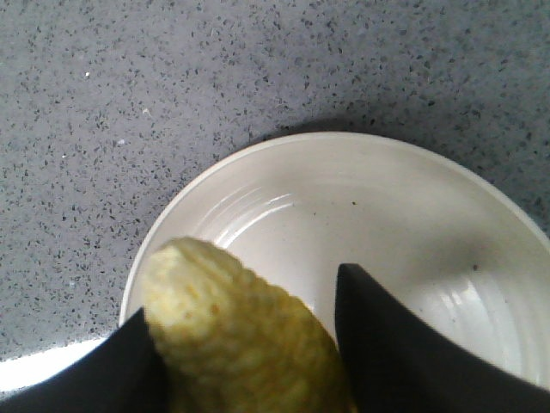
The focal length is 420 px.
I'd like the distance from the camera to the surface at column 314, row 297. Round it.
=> 20 cm
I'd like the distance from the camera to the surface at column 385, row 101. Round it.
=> 19 cm
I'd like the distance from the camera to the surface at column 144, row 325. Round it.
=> 9 cm
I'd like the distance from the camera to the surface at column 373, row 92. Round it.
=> 19 cm
